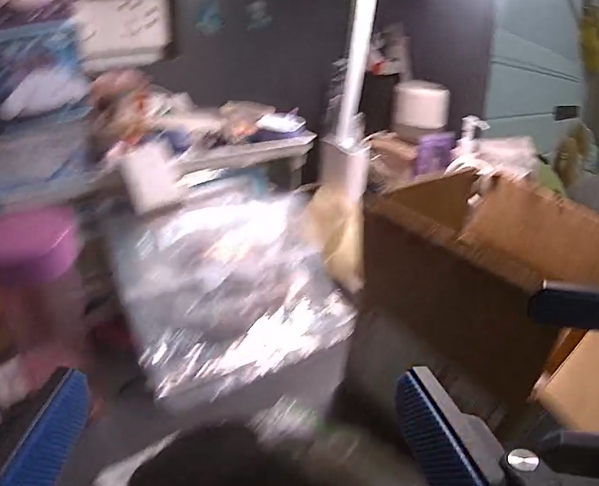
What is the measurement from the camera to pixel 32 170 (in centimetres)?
32.0

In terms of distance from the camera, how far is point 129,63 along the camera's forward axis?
19.62 inches

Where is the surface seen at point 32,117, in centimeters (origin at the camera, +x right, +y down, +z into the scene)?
(-21.9, -10.7, 30.3)

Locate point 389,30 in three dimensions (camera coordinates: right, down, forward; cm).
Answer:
(17.2, -37.9, 71.1)

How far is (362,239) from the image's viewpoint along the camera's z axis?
28.5cm

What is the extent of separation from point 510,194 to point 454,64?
0.406 meters

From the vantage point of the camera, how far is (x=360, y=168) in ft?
1.896

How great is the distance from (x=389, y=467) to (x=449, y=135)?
1.874ft

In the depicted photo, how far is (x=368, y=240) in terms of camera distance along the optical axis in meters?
0.282

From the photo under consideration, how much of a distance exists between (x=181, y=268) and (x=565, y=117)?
1.720 metres

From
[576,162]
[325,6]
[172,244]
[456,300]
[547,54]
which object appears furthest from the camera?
[576,162]

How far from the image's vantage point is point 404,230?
0.253 meters

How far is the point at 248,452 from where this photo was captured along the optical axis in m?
0.222

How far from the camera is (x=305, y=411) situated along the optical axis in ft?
1.111

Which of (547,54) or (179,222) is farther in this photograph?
(547,54)

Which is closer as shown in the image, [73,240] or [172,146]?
[73,240]

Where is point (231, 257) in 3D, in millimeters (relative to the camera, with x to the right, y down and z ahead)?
(-65, 14, 411)

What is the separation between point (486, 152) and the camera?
417 mm

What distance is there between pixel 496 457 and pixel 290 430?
0.782 ft

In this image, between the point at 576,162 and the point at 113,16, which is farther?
the point at 576,162

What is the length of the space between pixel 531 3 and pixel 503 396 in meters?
1.512

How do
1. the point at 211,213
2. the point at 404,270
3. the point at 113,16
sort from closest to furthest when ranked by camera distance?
1. the point at 404,270
2. the point at 211,213
3. the point at 113,16

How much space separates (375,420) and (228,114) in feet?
1.251
